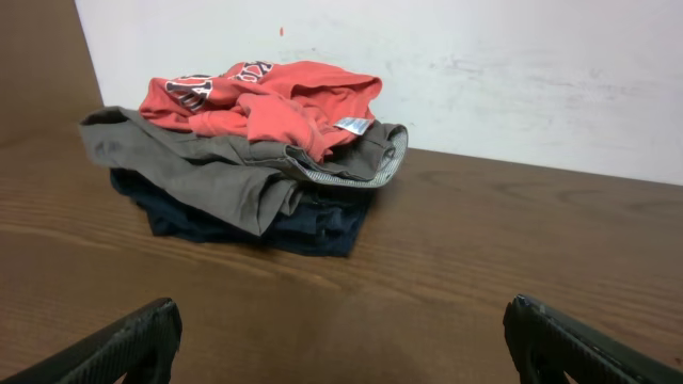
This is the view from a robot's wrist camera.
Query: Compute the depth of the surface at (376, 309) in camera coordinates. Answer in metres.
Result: 0.304 metres
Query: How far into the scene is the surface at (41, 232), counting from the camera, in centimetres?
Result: 34.7 centimetres
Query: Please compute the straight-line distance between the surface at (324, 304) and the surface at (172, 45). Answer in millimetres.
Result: 520 millimetres
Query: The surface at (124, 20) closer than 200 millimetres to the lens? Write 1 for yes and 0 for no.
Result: 0
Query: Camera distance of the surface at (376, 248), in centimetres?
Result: 37.4 centimetres
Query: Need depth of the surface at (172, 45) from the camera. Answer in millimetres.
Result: 579 millimetres
